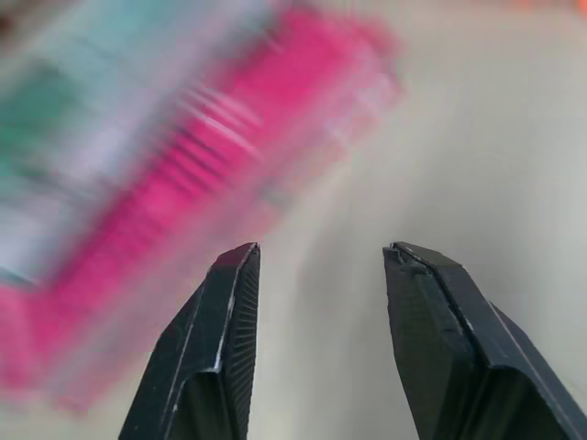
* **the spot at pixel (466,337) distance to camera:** 2.3 inches
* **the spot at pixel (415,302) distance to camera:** 2.8 inches
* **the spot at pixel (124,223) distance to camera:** 6.1 inches
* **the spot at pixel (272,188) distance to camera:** 6.3 inches
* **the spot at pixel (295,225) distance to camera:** 6.1 inches
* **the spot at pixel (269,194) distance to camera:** 6.3 inches
